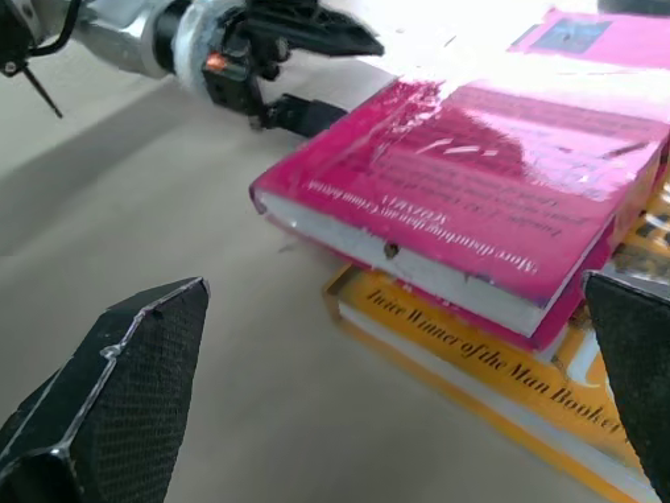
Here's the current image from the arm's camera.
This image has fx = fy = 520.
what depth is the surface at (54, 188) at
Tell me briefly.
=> Close to 13.4in.
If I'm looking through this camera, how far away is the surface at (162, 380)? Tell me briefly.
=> Depth: 3.1in.
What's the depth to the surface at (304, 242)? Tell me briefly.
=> Its depth is about 10.7in.
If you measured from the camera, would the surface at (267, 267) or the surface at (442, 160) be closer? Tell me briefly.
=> Pretty sure it's the surface at (442, 160).
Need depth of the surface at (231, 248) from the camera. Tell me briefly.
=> It's 10.9in away.
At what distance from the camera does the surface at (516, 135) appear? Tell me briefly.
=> Close to 9.0in.
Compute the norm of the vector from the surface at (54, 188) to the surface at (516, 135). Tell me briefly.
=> The distance is about 11.3in.
